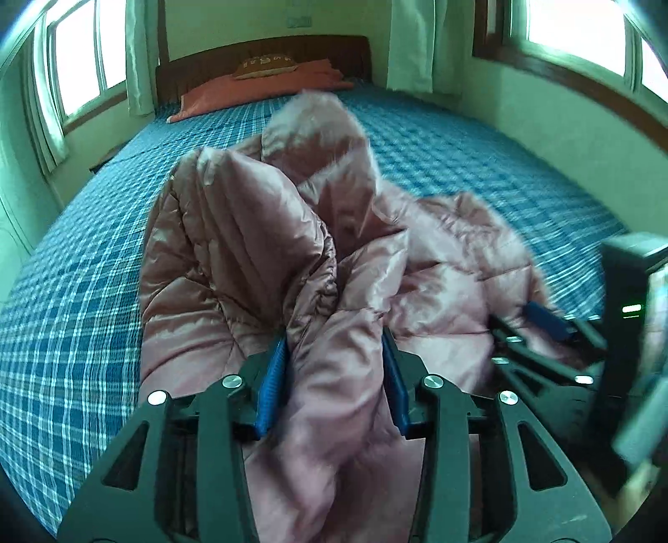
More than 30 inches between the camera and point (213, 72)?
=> yes
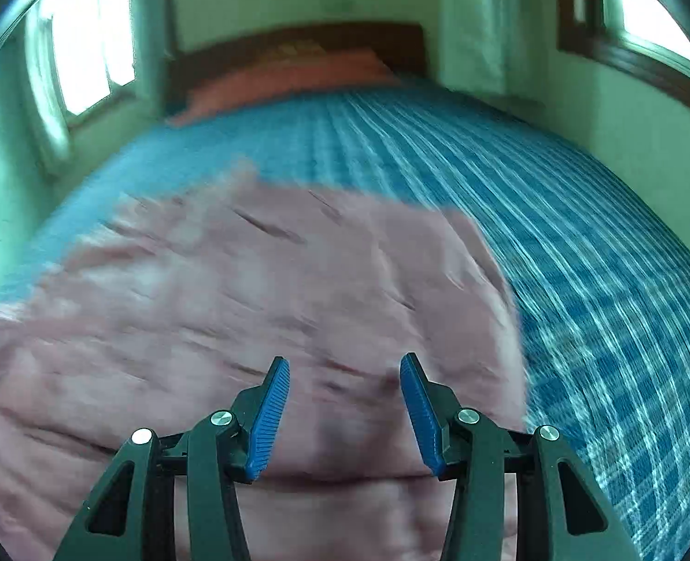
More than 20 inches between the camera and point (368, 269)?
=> no
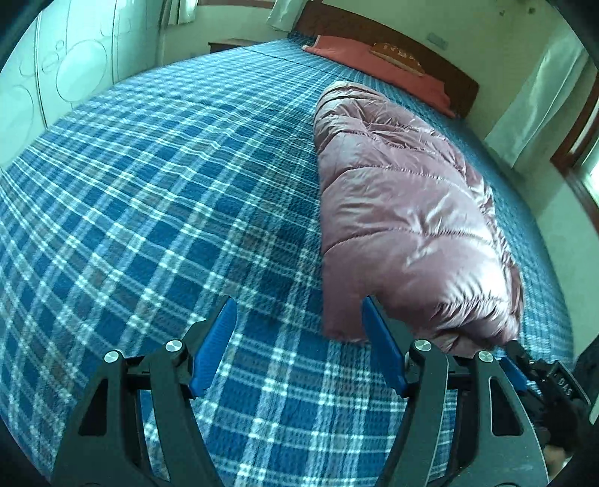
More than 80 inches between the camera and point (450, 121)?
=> no
